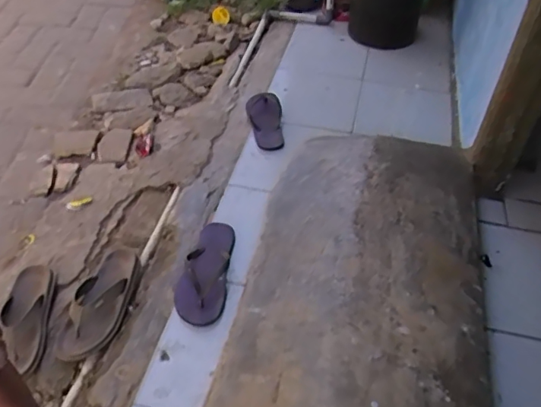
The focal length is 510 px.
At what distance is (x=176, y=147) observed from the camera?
1.47m

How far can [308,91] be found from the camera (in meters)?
1.72

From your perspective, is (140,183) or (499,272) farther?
(140,183)

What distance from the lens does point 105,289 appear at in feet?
3.64

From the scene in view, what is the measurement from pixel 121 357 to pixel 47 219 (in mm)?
483

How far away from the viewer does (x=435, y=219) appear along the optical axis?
115.6 cm

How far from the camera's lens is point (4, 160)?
1508mm

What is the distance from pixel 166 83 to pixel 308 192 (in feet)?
2.53

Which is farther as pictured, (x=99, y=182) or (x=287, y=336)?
(x=99, y=182)

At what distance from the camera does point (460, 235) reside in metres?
1.14

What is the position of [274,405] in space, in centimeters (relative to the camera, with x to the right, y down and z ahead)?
(0.8, 35.1, 90.7)

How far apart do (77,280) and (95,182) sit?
0.34 meters

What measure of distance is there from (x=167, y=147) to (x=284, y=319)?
68.4 centimetres

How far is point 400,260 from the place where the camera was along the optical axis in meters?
1.06

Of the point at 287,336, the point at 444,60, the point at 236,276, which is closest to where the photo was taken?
the point at 287,336

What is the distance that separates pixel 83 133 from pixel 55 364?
0.76 m

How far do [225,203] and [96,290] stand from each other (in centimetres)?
38.0

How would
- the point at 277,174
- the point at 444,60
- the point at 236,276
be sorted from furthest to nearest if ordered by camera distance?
the point at 444,60 → the point at 277,174 → the point at 236,276

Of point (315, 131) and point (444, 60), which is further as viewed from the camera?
point (444, 60)

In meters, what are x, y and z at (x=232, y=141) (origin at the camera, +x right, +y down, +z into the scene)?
(-0.110, -0.177, 1.463)

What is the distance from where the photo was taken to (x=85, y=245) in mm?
1279

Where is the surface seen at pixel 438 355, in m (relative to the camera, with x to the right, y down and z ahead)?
(0.304, 0.275, 0.929)

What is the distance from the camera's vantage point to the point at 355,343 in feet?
3.11
